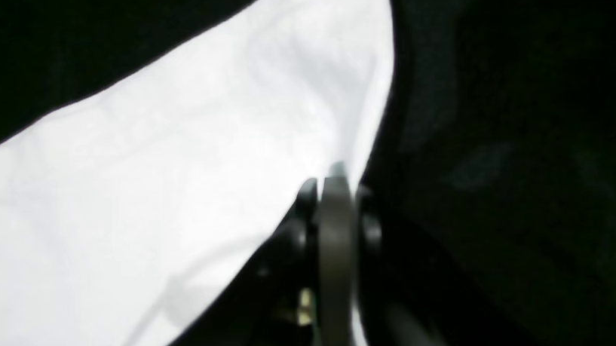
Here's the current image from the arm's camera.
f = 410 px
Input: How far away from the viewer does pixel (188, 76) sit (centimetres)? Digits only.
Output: 12.3
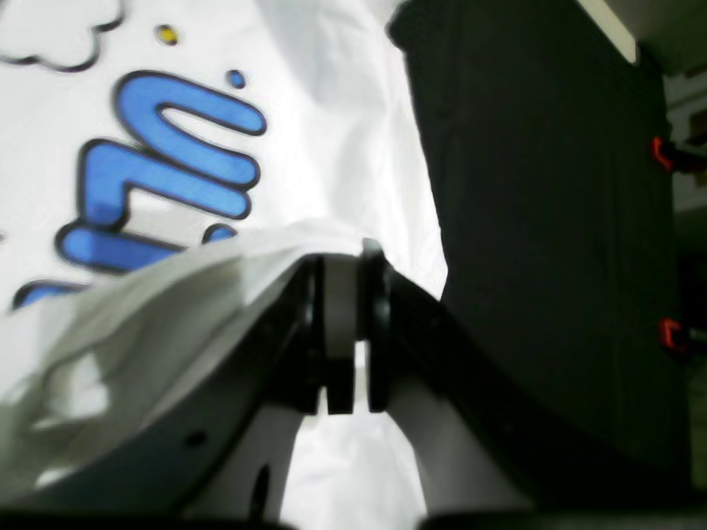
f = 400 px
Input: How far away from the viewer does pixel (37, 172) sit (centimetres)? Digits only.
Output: 15.5
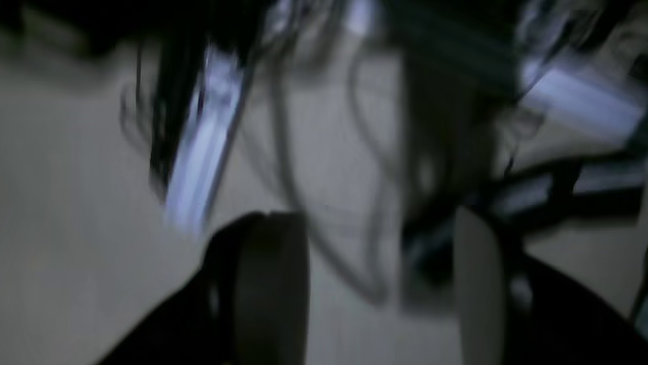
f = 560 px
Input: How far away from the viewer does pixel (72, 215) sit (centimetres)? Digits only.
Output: 29.0
